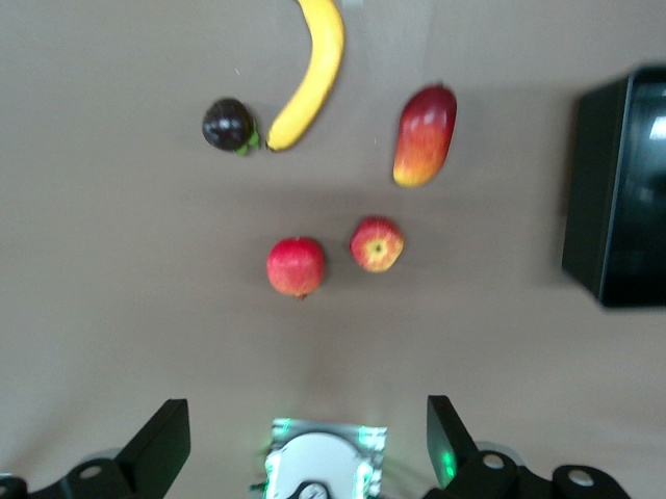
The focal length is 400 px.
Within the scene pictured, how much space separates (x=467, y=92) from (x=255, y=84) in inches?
10.27

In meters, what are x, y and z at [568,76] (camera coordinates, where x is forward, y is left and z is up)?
(0.474, -0.276, 0.211)

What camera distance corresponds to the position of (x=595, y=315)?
583mm

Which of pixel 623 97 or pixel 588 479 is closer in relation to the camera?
pixel 588 479

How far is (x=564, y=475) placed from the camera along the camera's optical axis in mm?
96

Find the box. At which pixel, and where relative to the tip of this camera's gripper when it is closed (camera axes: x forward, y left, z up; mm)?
[593,187], offset (275, -293, 135)

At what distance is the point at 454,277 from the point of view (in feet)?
1.889

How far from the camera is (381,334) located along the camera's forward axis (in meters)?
0.617

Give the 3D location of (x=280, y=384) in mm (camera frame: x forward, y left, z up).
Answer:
(664, 92, -215)

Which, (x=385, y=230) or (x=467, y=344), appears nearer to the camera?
(x=385, y=230)

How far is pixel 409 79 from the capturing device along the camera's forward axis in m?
0.486

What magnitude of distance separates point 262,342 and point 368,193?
0.948 ft

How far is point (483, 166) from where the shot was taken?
518mm

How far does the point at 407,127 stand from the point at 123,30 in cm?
36.4

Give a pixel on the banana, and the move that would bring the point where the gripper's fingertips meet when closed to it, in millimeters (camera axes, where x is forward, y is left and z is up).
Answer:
(312,72), offset (297, 17, 271)

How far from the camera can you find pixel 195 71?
498mm

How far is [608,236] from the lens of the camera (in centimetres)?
41.5

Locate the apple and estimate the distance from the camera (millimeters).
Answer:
(378, 243), 506 millimeters

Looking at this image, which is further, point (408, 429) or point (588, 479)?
point (408, 429)

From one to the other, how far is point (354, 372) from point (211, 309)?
246mm
